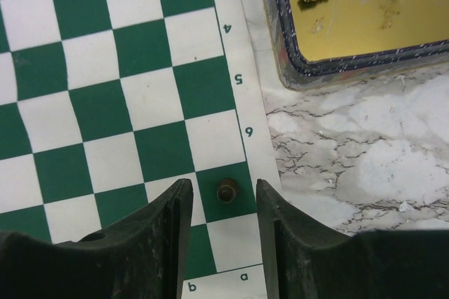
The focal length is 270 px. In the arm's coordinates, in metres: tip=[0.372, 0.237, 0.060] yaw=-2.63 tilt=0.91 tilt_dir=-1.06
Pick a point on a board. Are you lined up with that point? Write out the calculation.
Board: at (116, 109)
Going straight down, the gripper lands at: (225, 181)
Offset right in the picture ≈ -0.077 m
Offset up in the picture ≈ 0.050 m
Picture right, in the arm's axes = (cos(yaw), sin(yaw)) = (cos(-2.63), sin(-2.63)) = (-0.872, -0.490)
Picture up, in the arm's axes = (-sin(yaw), cos(yaw)) = (0.490, -0.872)
Move = offset right · picture right + offset up · picture up = -0.077 · (-0.872, -0.490) + 0.050 · (0.490, -0.872) = (0.092, -0.006) m
Target = tip + move = (0.372, 0.237) + (0.092, -0.006) = (0.464, 0.231) m
Distance to move = √(0.092² + (-0.006)²) = 0.092 m
Lined up (within 0.02 m)? 0.092 ≥ 0.02, so no
